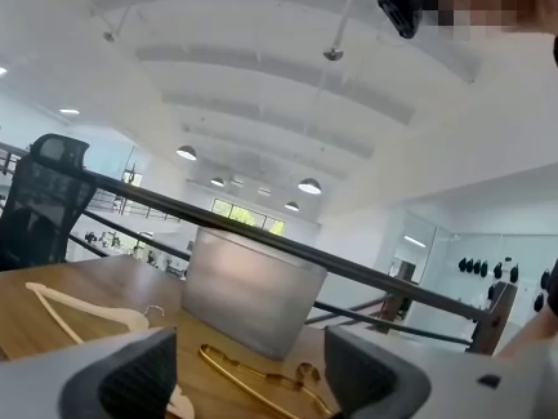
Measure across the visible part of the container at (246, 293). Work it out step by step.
True size ≈ 31.7 cm
Edges: (188, 269), (306, 316)
Size in the image = √((306 - 188)² + (316 - 269)²) = 127 px
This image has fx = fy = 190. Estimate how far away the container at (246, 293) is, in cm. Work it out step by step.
Distance = focal length · true size / size in the image = 190 · 31.7 / 127 = 47.4 cm
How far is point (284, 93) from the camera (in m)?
3.293
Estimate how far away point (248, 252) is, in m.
0.439
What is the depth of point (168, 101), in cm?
425.1
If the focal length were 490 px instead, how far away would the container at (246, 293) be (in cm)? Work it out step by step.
Distance = focal length · true size / size in the image = 490 · 31.7 / 127 = 122.3 cm
